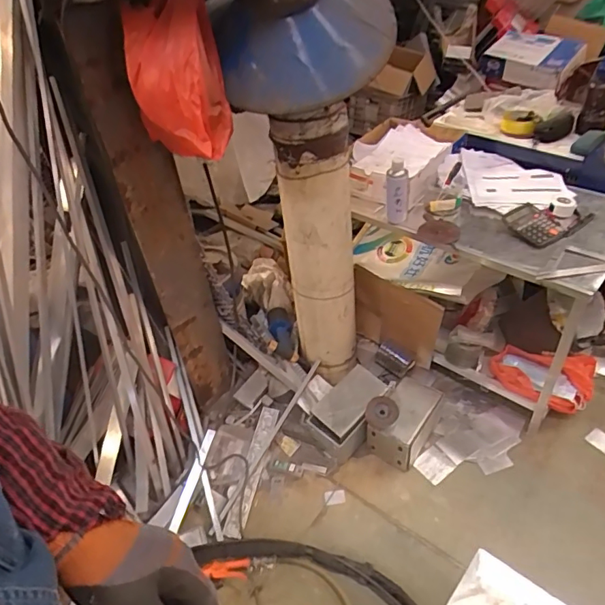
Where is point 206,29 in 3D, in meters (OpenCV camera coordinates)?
(-0.202, -0.573, 1.024)

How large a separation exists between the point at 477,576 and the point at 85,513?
44.2cm

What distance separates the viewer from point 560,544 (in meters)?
1.285

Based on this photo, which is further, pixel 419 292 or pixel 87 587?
pixel 419 292

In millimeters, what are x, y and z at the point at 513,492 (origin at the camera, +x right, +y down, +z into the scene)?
(595, 536, 1377)

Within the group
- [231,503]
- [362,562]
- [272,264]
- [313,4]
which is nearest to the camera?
[313,4]

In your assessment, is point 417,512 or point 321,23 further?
point 417,512

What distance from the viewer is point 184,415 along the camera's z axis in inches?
60.18

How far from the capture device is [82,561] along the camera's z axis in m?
0.373

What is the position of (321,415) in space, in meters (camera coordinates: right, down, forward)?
(0.058, 0.352, 1.512)

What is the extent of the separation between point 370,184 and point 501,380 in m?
0.739

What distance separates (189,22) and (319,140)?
0.380 metres

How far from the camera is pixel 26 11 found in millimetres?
1029

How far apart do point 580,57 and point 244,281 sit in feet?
5.699

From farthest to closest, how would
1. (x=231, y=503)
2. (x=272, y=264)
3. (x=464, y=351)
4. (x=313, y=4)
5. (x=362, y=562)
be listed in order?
1. (x=272, y=264)
2. (x=464, y=351)
3. (x=231, y=503)
4. (x=362, y=562)
5. (x=313, y=4)

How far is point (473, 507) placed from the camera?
4.506 feet

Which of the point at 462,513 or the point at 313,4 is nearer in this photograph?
the point at 313,4

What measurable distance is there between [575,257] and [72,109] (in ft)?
4.308

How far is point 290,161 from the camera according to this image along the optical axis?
123.1 centimetres

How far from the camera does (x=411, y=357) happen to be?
5.648 feet

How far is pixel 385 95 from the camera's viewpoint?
101.97 inches

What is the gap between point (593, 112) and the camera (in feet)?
5.125

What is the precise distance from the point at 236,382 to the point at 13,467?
140.0 centimetres
